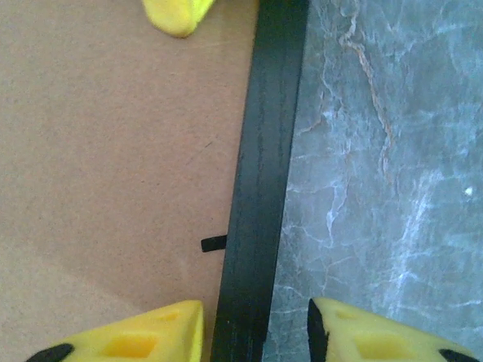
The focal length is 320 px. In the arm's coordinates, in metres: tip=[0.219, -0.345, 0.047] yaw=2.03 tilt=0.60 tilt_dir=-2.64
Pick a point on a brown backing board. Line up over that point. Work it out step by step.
Brown backing board: pixel (98, 147)
Spot straight below the gripper: (255, 300)
Offset right in the image ≈ -0.067 m
Offset up in the image ≈ 0.062 m
Image right, in the arm's axes = (cos(yaw), sin(yaw)) = (cos(2.03), sin(2.03)) = (-0.443, 0.896)
Image up, in the arm's axes = (-sin(yaw), cos(yaw)) = (-0.896, -0.443)
Move = offset right · image right + offset up · image up = -0.067 · (-0.443, 0.896) + 0.062 · (-0.896, -0.443) = (-0.026, -0.087) m
Goal = tip + move = (0.219, -0.345) + (-0.026, -0.087) = (0.193, -0.432) m
Distance to move = √((-0.026)² + (-0.087)²) = 0.091 m
Lined up before the move (within 0.02 m)? 0.091 ≥ 0.02, so no
